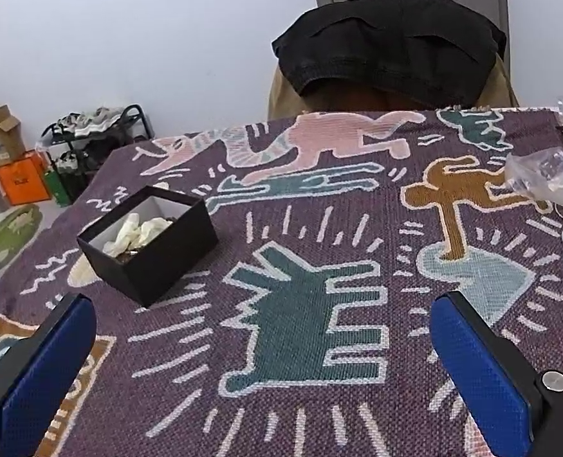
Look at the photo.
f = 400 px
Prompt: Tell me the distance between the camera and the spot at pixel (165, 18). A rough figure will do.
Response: That's 5 ft.

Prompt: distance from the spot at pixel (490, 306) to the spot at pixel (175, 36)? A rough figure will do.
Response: Close to 6 ft.

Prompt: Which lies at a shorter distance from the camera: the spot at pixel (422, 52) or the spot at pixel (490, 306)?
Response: The spot at pixel (490, 306) is the nearer one.

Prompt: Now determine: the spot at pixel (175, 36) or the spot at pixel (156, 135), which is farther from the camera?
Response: Probably the spot at pixel (156, 135).

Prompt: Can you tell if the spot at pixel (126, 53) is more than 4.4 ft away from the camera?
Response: yes

